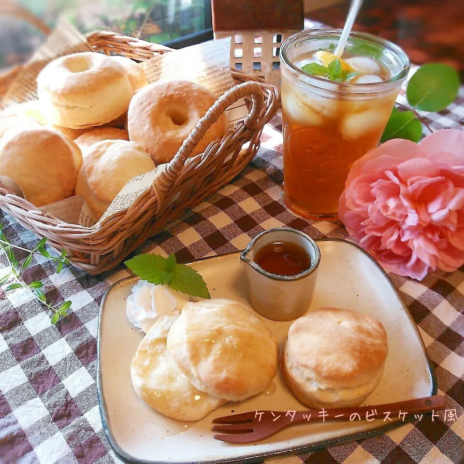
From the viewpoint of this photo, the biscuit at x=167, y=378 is 13.3 inches away.
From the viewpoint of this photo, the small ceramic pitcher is 14.3 inches away.
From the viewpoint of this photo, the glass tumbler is 15.8 inches away.
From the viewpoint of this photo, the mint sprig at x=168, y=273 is 15.0 inches away.
